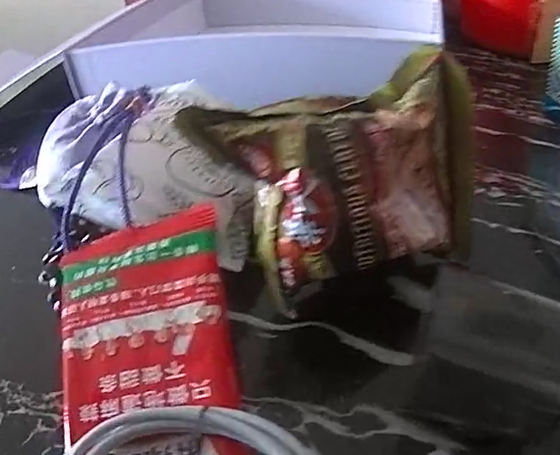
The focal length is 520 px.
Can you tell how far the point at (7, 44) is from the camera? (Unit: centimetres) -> 81.5 cm.
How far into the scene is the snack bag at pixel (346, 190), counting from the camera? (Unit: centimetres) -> 15.2 cm.
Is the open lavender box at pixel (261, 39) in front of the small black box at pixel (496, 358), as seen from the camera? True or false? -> False.
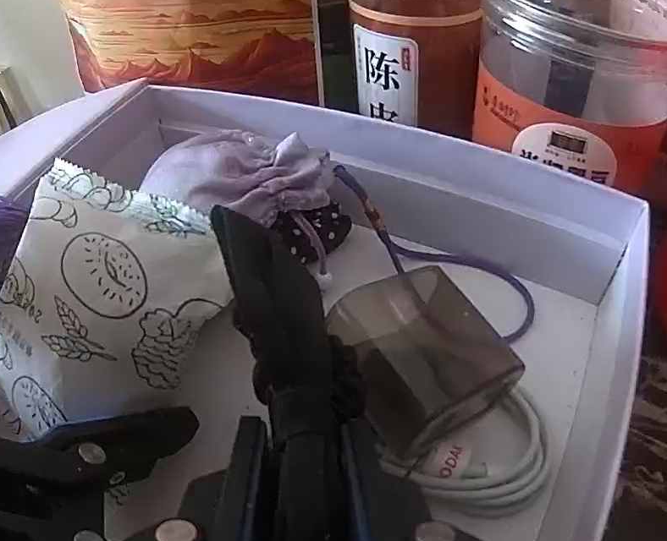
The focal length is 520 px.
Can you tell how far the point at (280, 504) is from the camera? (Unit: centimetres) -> 9.3 cm.
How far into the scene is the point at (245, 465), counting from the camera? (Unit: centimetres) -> 9.5 cm.
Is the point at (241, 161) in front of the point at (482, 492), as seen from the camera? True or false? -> False.
